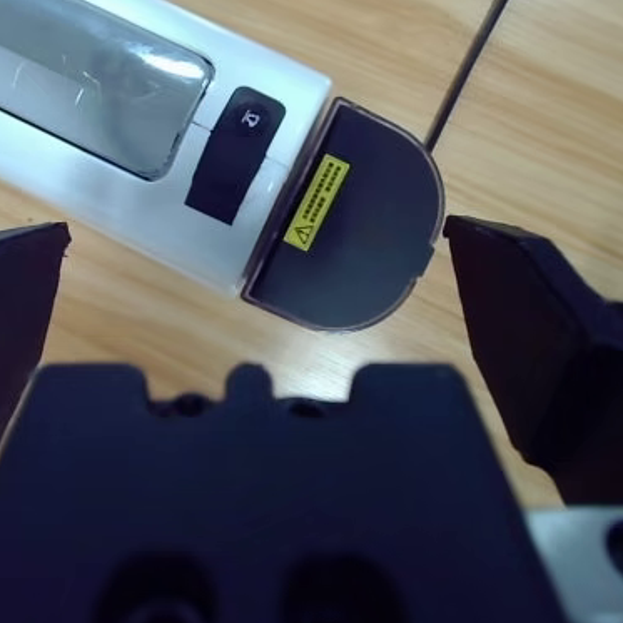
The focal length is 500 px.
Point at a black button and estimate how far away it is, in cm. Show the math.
Pixel: (236, 152)
Edges: (205, 212), (261, 95)
Span in pixels = √((261 - 205)² + (212 - 95)²) = 130 px
Physical span ≈ 4.7 cm
Distance = focal length · physical span / span in pixels = 500 · 4.7 / 130 = 18.1 cm
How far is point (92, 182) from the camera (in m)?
0.19
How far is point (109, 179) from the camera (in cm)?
18.5
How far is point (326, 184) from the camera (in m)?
0.23
